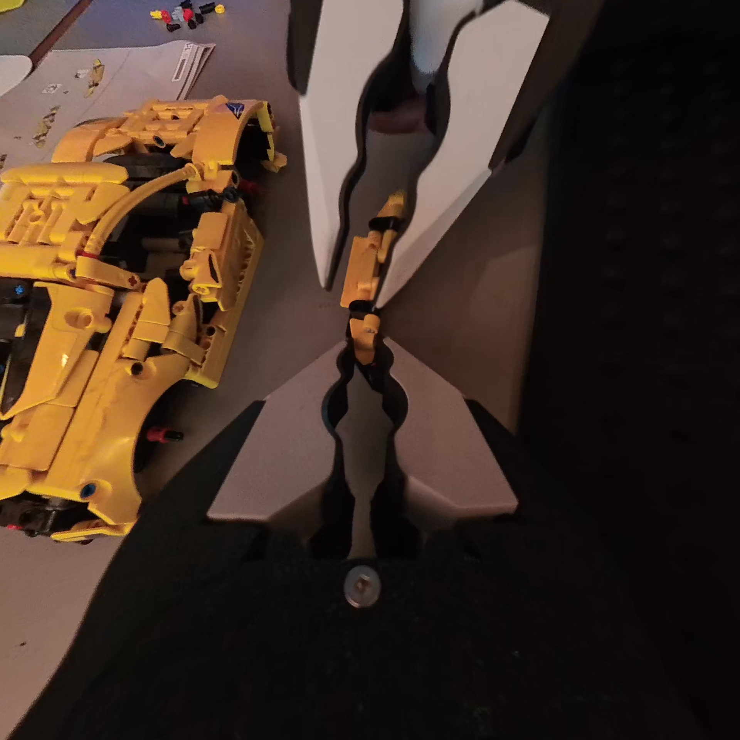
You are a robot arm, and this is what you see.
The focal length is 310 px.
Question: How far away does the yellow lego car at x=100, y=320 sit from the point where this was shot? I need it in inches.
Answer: 5.0 inches

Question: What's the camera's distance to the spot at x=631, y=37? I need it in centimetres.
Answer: 18.8 centimetres

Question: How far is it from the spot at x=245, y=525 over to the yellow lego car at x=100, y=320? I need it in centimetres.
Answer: 11.9 centimetres

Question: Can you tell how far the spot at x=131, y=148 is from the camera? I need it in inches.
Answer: 7.3 inches

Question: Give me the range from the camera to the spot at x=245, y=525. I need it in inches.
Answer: 2.5 inches

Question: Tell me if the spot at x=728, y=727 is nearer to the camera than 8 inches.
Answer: Yes

